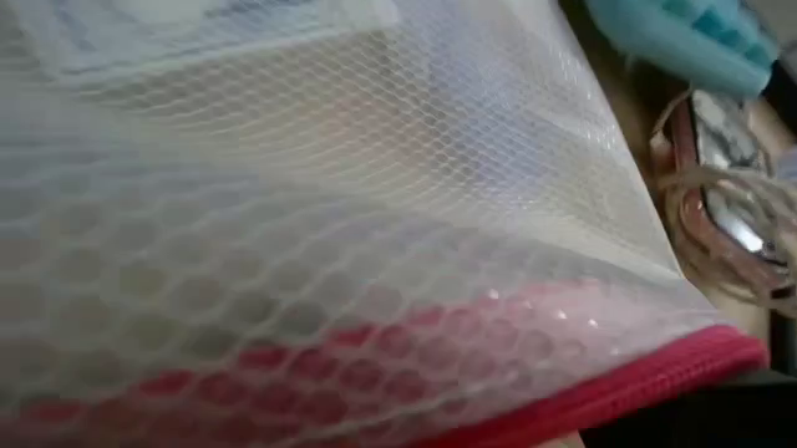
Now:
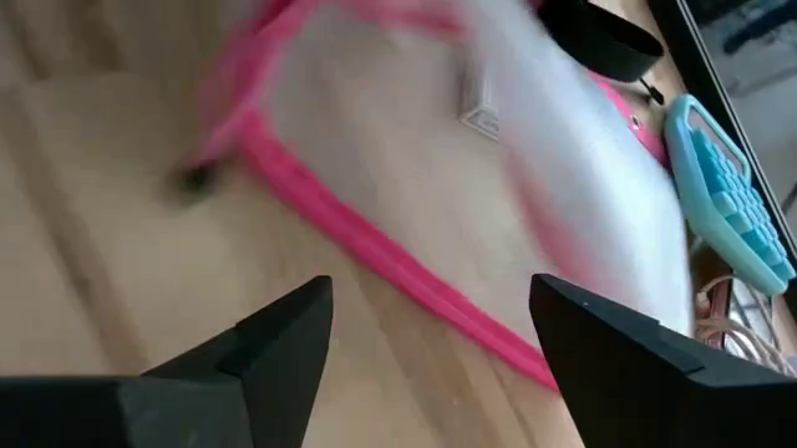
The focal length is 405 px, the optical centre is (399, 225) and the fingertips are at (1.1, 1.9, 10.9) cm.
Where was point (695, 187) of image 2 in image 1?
out of view
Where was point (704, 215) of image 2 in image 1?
[633, 21]
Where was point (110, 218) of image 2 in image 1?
out of view
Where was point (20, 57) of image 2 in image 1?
out of view
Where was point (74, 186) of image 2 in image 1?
out of view
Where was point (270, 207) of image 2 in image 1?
out of view
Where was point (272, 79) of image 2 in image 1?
out of view
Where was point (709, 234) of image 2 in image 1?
[644, 45]
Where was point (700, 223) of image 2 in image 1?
[629, 34]
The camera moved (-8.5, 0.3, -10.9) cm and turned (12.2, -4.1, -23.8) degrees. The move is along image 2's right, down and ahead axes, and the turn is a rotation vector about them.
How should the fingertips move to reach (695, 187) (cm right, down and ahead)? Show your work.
In image 1: out of view, so can't triangulate
Estimated depth: about 27.7 cm
Right of the camera: about 20.5 cm
Down from the camera: about -2.6 cm
Offset = (right, down, depth) - fingertips = (20.5, -2.6, 27.7) - (1.1, 1.9, 10.9) = (19.4, -4.5, 16.8) cm
If I closed now, would that point be between the fingertips? no
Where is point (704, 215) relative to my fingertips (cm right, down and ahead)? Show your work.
In image 1: (633, 21)
Lens distortion: small
With the camera's turn undone = (633, 21) rotated by (-12.2, 4.1, 23.8) degrees = (704, 224)
Shift in y = 224 - 215 = 9 px, too small to triangulate
Estimated depth: about 26.8 cm
Right of the camera: about 20.5 cm
Down from the camera: about -0.6 cm
Offset = (right, down, depth) - fingertips = (20.5, -0.6, 26.8) - (1.1, 1.9, 10.9) = (19.4, -2.5, 15.9) cm
If I closed now, would that point be between the fingertips? no
